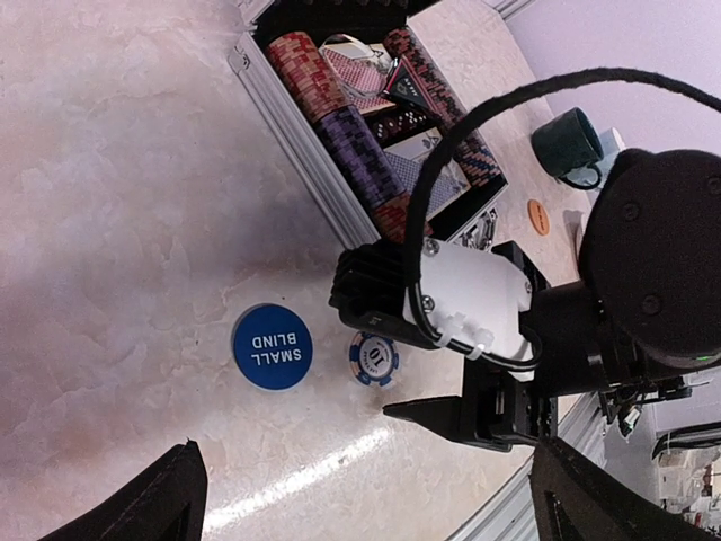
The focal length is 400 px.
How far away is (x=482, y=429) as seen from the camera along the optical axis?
0.559 feet

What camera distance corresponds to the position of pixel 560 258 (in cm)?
49.3

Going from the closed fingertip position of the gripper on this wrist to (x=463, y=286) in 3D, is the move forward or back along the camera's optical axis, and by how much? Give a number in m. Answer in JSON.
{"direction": "forward", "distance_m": 0.061}

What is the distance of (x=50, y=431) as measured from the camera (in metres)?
0.137

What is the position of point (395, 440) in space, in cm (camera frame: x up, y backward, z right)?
(-11.6, -25.6, 2.3)

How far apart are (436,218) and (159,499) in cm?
27.2

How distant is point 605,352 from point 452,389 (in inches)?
6.52

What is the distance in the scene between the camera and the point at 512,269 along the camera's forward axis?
17.3 centimetres

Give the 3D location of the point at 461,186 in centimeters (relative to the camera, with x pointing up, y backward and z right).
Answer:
(7.5, -34.0, 8.8)

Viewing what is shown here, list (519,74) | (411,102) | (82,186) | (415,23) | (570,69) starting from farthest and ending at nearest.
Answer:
1. (570,69)
2. (519,74)
3. (415,23)
4. (411,102)
5. (82,186)

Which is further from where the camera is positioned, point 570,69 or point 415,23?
point 570,69

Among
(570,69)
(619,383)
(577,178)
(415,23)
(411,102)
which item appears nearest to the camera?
(619,383)

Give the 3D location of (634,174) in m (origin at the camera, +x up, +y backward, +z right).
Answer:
(0.026, -0.087, 0.073)

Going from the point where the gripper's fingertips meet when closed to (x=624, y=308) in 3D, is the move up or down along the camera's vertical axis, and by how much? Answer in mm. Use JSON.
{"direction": "up", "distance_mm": 41}

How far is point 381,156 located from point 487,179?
0.140m

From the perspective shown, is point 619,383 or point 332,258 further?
point 332,258

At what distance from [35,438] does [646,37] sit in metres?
0.967

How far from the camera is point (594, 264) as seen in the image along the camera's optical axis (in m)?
0.092

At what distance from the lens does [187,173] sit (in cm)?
21.6

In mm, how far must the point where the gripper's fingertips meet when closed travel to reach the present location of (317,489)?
145

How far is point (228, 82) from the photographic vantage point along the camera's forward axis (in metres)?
0.248

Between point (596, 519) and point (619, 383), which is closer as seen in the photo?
point (596, 519)

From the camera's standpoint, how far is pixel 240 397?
20.3 centimetres

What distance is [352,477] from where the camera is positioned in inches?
9.00

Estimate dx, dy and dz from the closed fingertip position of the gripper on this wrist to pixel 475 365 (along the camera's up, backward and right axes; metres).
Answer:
(0.006, -0.084, 0.052)

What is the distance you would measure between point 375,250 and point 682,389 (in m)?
0.598

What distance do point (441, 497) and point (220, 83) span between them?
13.49 inches
